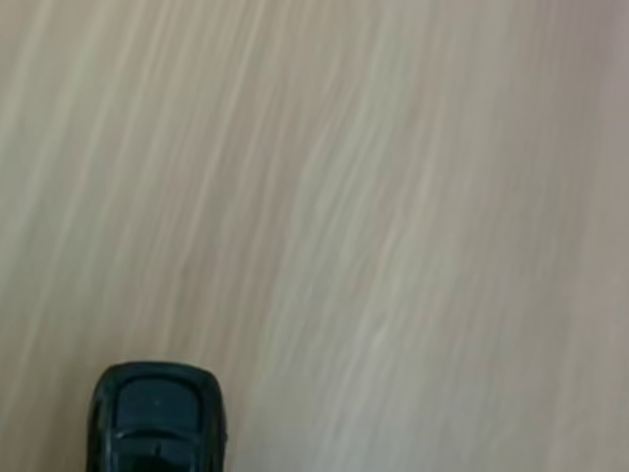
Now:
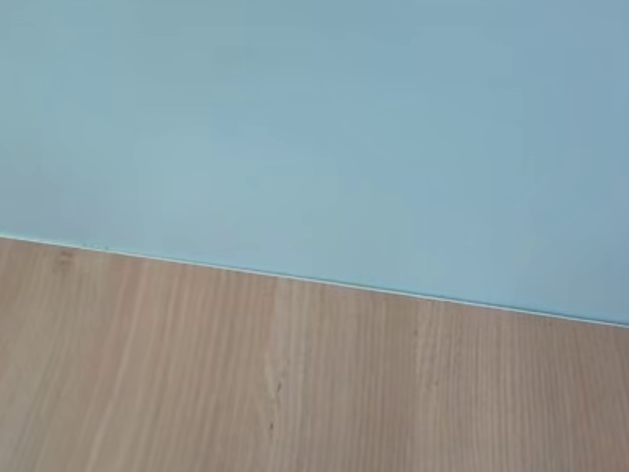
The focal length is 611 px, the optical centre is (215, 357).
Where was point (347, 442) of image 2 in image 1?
[503, 77]
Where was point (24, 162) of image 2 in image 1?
out of view
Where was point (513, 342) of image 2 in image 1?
out of view
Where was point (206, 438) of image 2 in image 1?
[261, 26]
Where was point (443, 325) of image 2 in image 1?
out of view
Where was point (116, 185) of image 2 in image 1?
out of view
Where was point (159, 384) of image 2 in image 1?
out of view
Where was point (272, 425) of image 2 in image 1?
[380, 24]
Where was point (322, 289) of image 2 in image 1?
out of view
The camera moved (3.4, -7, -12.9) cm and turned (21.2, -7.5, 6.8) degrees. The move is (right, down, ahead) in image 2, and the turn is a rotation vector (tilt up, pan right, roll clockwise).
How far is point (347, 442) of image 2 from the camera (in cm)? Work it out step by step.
Match in image 1: (503, 77)
Lens distortion: small
With the camera's turn undone = (503, 77) rotated by (-21.2, 7.5, -6.8) degrees = (550, 276)
Parallax in x = 550 - 347 = 203 px
Pixels from centre = 550 - 215 = 335 px
Depth = (focal length × move right - pixels from centre × move ahead) / parallax = (611 × 3.4 - 335 × (-12.9)) / 203 = (2077.4 - (-4321.5)) / 203 = 6398.9 / 203 = 31.5 cm
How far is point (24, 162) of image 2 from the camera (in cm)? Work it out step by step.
Match in image 1: out of view, so can't triangulate
Estimated depth ≈ 32.1 cm
